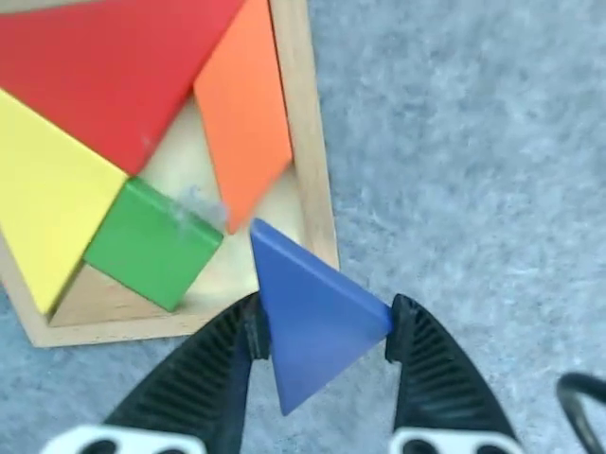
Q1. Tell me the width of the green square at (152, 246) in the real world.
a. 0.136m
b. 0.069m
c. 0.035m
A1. c

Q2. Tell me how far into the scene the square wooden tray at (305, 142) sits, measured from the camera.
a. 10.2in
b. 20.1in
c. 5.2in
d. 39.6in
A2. c

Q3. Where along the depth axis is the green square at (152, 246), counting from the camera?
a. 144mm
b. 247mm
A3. a

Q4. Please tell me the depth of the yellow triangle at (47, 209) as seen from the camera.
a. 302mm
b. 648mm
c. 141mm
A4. c

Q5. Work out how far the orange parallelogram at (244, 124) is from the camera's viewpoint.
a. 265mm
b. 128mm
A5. b

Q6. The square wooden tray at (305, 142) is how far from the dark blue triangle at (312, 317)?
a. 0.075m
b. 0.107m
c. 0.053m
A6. c

